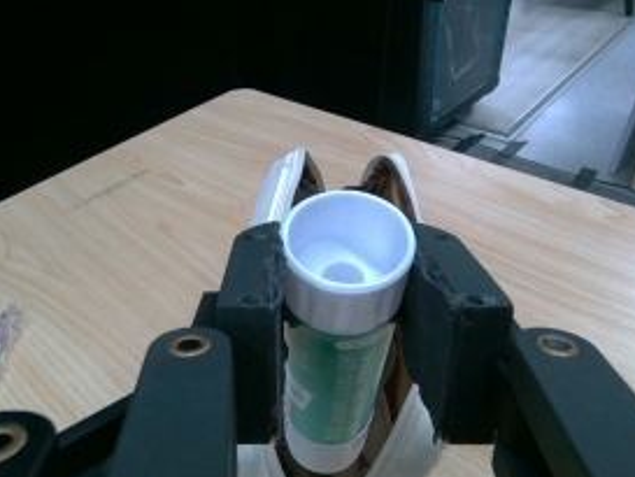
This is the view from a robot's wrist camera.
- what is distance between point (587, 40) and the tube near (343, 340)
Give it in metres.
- 2.838 metres
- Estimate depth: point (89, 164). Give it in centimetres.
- 52.2 centimetres
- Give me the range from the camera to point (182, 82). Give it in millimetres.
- 1236 millimetres
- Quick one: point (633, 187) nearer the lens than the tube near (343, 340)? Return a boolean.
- False
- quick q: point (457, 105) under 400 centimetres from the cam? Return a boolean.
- True
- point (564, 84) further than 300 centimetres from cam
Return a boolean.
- False
